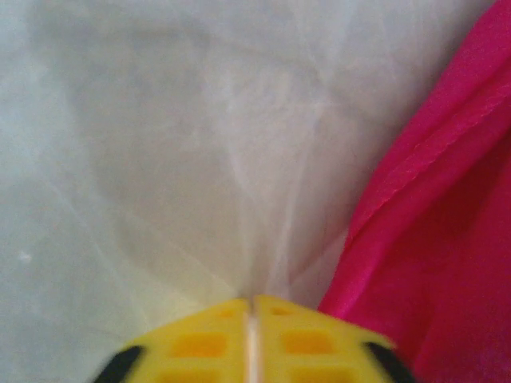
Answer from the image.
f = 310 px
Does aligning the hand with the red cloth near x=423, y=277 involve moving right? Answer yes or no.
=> Yes.
